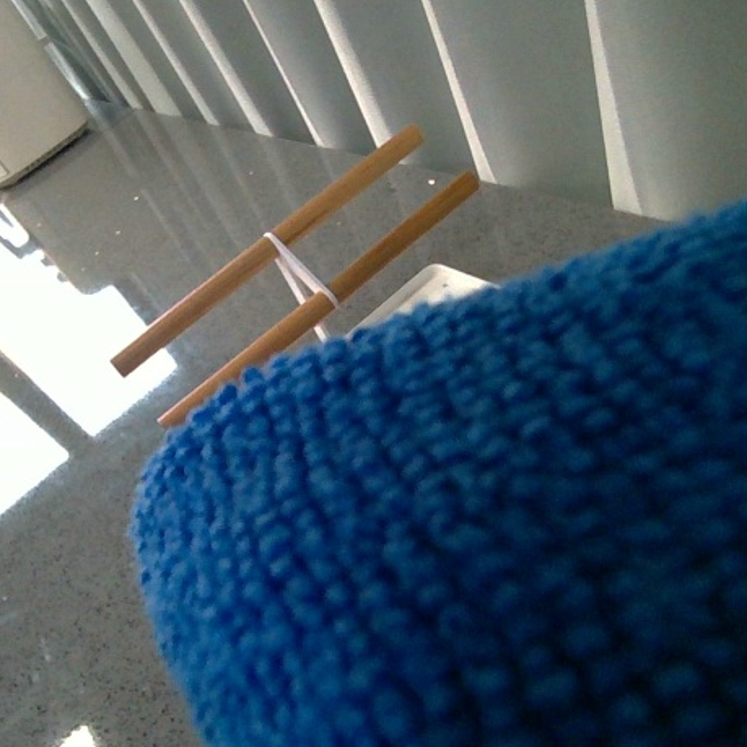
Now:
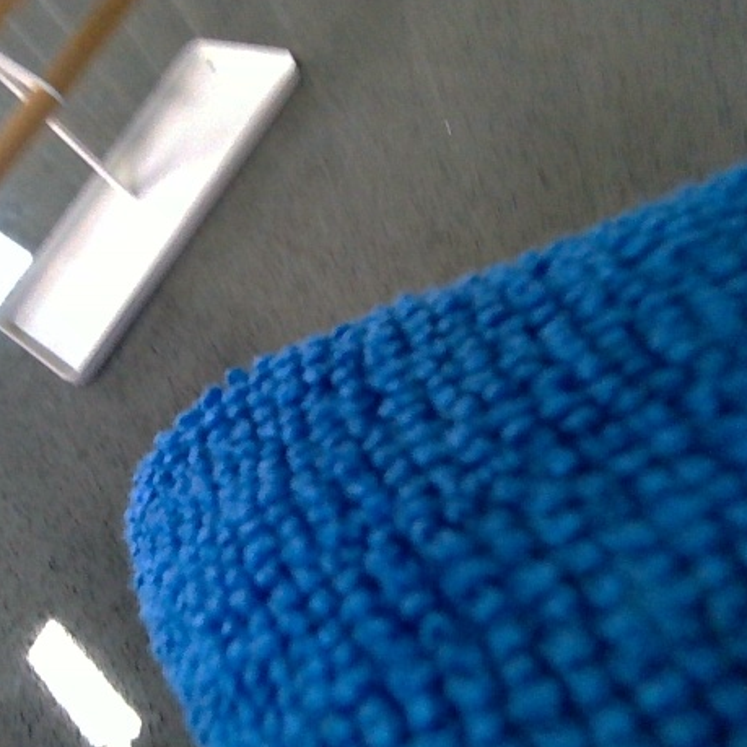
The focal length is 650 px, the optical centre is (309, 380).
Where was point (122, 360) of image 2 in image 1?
hidden
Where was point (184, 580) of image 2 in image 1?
on the gripper
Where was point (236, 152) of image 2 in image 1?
hidden
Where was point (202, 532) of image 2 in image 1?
on the gripper
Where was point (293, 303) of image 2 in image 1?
hidden
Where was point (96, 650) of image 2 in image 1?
out of view
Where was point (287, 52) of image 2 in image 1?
hidden
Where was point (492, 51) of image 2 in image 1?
hidden
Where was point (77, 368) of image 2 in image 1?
hidden
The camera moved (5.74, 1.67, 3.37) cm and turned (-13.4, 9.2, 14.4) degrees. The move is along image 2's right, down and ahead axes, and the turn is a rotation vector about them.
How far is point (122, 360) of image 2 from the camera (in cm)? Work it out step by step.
Same point in image 1: hidden, so can't triangulate
Estimated depth ≈ 37.1 cm
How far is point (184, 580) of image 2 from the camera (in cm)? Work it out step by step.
Same point in image 1: it moves with the camera, so can't triangulate
Estimated depth ≈ 7.0 cm
